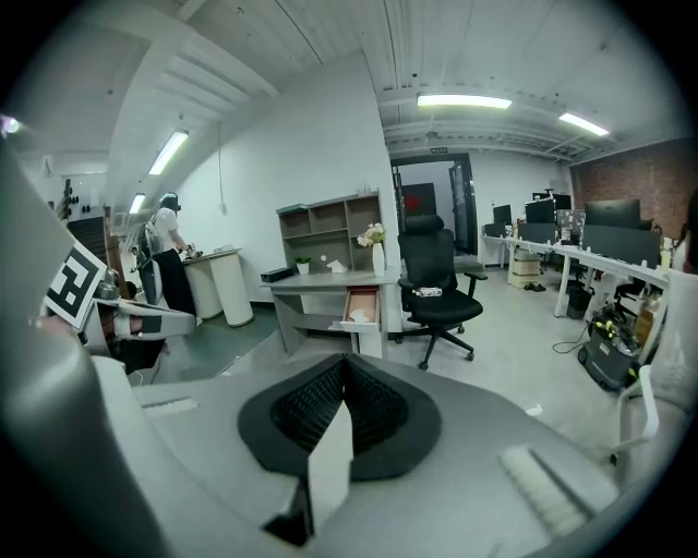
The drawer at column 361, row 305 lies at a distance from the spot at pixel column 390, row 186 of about 2.9 feet.
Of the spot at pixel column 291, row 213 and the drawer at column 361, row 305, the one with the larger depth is the spot at pixel column 291, row 213.
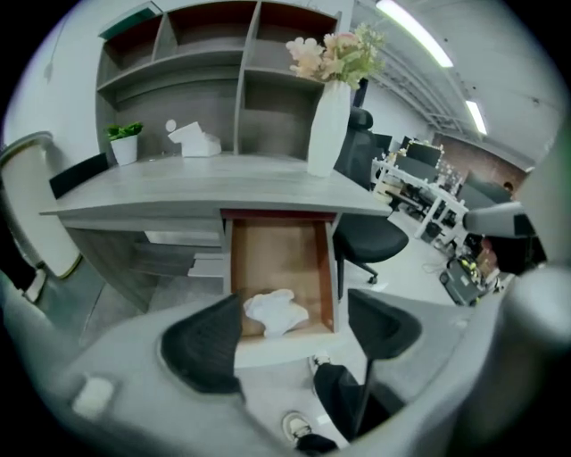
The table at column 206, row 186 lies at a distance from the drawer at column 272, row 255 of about 0.6 feet.
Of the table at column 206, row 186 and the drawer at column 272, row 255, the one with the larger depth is the drawer.
